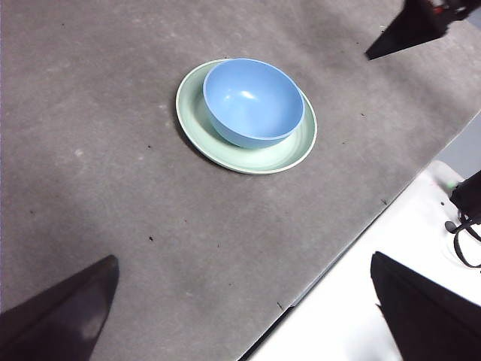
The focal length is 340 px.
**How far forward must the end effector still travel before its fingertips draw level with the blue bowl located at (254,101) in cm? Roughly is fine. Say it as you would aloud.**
forty-one centimetres

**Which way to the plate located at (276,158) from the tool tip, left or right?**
right

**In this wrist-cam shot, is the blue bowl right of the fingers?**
yes

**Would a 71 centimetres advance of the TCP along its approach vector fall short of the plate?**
no

